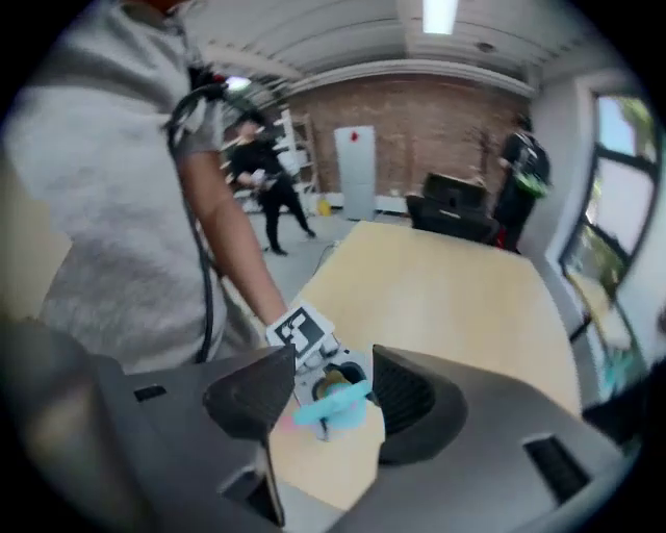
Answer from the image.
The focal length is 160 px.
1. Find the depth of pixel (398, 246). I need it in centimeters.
about 64.8 cm
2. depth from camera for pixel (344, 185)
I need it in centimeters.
about 235.1 cm
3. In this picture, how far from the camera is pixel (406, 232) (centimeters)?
about 73.0 cm
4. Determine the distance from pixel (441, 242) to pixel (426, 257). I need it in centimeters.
about 17.9 cm
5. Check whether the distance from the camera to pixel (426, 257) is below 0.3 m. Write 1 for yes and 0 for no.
0
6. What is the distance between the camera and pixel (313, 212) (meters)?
about 3.008 m
